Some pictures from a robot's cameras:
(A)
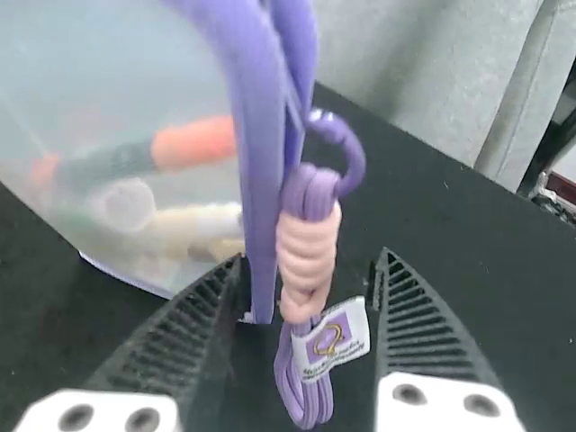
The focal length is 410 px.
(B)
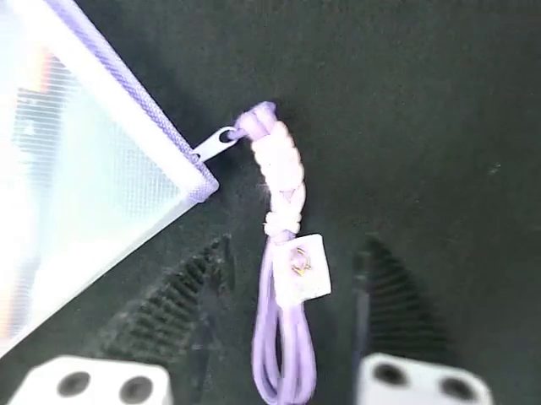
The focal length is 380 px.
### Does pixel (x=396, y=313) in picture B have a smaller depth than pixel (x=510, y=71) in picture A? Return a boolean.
True

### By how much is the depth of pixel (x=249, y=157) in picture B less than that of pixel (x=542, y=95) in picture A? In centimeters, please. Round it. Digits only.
31

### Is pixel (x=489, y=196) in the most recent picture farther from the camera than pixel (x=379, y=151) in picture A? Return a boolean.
False

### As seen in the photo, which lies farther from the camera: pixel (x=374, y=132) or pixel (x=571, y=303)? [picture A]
pixel (x=374, y=132)

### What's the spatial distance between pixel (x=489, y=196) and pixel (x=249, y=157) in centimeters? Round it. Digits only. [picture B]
12

